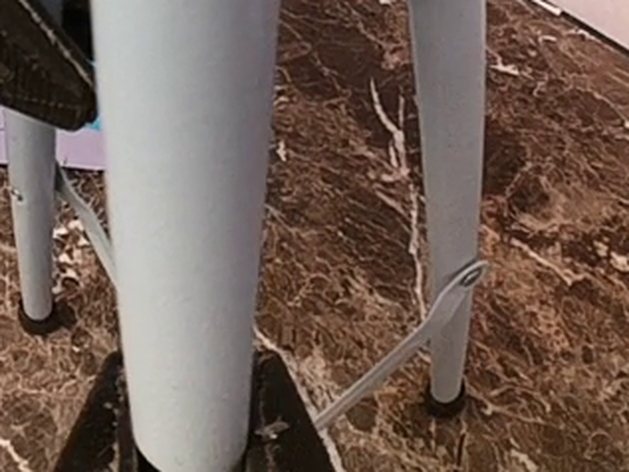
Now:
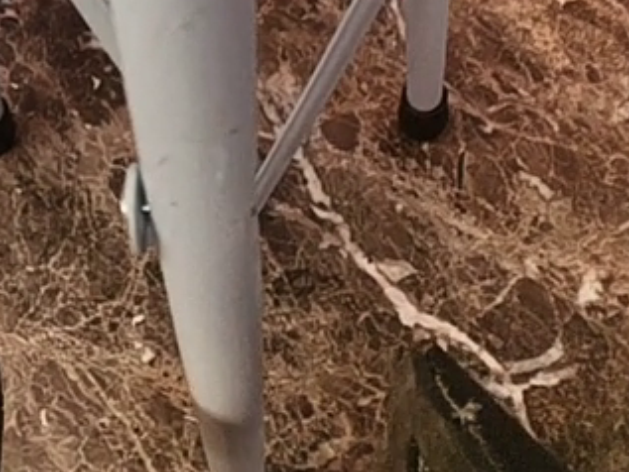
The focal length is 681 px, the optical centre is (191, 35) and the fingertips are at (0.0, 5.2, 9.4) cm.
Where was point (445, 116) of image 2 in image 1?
[459, 406]
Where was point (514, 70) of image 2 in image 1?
[518, 354]
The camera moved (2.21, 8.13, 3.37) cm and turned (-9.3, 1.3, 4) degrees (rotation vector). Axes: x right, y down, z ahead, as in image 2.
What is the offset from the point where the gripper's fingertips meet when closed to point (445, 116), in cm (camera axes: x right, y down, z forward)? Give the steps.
Match in image 1: (459, 406)
Lens distortion: too large to triangulate
Depth by eye: about 25.0 cm
Right of the camera: about 9.8 cm
Down from the camera: about 3.1 cm
From the fingertips = (right, down, depth) - fingertips = (9.8, 3.1, 25.0) - (0.0, 5.2, 9.4) = (9.8, -2.1, 15.6) cm
Between the fingers? no
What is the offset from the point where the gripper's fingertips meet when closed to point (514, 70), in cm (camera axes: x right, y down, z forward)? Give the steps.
Match in image 1: (518, 354)
Lens distortion: too large to triangulate
Depth by eye: about 26.9 cm
Right of the camera: about 13.8 cm
Down from the camera: about 1.5 cm
From the fingertips = (right, down, depth) - fingertips = (13.8, 1.5, 26.9) - (0.0, 5.2, 9.4) = (13.8, -3.7, 17.5) cm
Between the fingers? no
